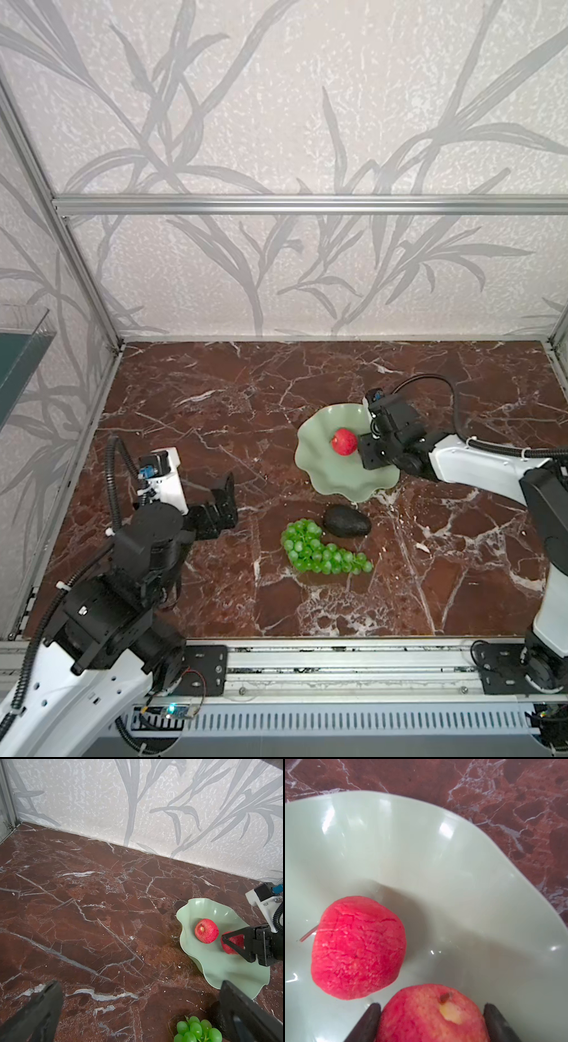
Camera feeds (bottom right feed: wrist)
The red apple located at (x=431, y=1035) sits 7 centimetres from the camera.
